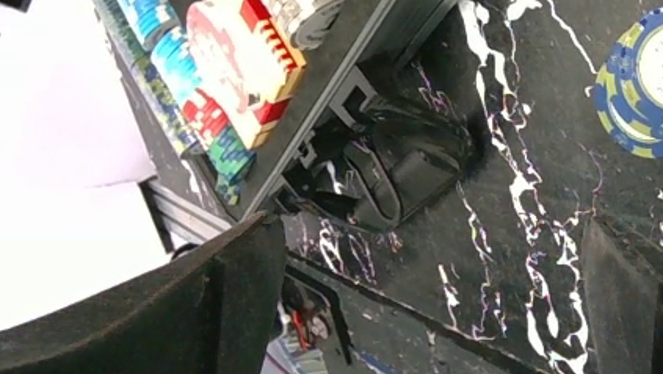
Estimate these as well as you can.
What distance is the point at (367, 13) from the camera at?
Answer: approximately 249 millimetres
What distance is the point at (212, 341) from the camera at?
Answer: approximately 115 millimetres
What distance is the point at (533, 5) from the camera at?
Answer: approximately 246 millimetres
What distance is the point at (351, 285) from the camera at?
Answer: approximately 504 millimetres
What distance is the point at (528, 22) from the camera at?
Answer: approximately 251 millimetres
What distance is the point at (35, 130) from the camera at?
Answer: approximately 791 millimetres
